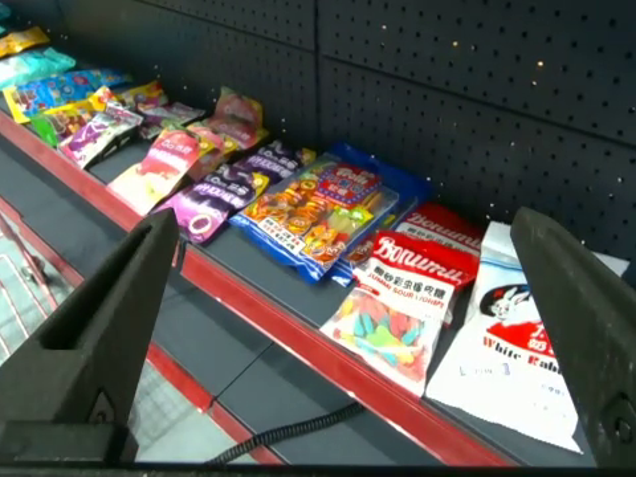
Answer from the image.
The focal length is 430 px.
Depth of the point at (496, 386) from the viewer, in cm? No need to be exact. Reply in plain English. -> Judging by eye, the point at (496, 386) is 43 cm from the camera.
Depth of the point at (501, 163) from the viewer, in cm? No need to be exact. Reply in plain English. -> Judging by eye, the point at (501, 163) is 57 cm from the camera.
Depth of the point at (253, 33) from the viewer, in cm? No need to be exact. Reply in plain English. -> Judging by eye, the point at (253, 33) is 72 cm from the camera.
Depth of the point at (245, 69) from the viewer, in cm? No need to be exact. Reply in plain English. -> Judging by eye, the point at (245, 69) is 78 cm from the camera.
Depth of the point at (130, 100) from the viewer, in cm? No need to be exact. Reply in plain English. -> Judging by eye, the point at (130, 100) is 90 cm from the camera.
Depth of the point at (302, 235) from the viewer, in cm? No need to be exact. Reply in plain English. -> Judging by eye, the point at (302, 235) is 56 cm from the camera.
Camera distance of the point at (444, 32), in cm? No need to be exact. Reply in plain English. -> Seen from the camera, the point at (444, 32) lies at a depth of 52 cm.
